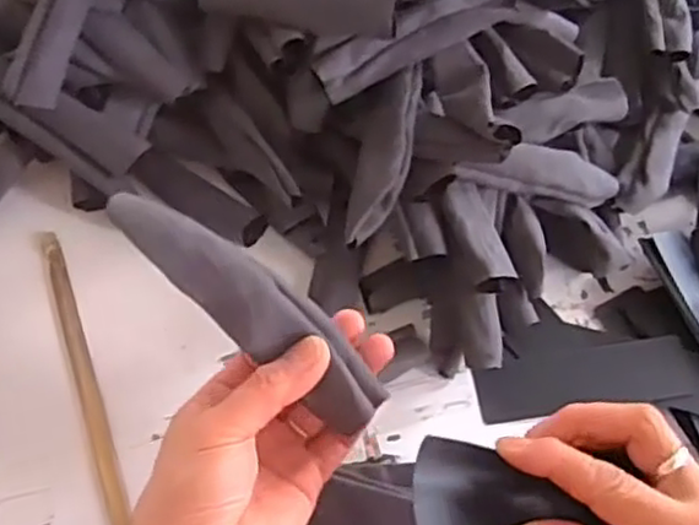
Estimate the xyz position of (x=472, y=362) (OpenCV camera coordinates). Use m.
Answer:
(0.084, 0.068, 0.540)

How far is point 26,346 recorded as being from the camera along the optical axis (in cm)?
57.9

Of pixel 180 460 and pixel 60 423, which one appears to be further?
pixel 60 423

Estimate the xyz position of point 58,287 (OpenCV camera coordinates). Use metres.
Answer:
(-0.219, 0.019, 0.604)

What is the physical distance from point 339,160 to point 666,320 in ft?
0.889

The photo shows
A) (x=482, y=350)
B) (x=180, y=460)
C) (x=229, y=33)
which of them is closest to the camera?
(x=180, y=460)

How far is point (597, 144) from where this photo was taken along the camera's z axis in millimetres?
644

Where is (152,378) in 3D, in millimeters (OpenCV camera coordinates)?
(-138, 81, 561)

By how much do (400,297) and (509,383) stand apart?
104 mm

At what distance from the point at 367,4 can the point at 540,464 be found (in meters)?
0.322

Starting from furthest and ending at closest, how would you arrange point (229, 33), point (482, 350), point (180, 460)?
point (229, 33), point (482, 350), point (180, 460)

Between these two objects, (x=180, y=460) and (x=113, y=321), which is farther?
(x=113, y=321)

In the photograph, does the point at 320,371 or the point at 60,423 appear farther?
the point at 60,423

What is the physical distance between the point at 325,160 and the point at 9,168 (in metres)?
0.251

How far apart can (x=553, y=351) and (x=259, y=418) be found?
31.3 centimetres

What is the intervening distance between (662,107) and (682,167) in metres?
0.051

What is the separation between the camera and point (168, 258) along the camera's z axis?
347 mm

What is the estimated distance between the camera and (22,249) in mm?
620

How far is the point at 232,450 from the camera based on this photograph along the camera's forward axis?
33.3 centimetres

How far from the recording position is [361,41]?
0.552 metres

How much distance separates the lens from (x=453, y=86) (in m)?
0.564

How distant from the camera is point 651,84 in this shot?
649 millimetres

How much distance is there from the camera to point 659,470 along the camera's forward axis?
0.323m
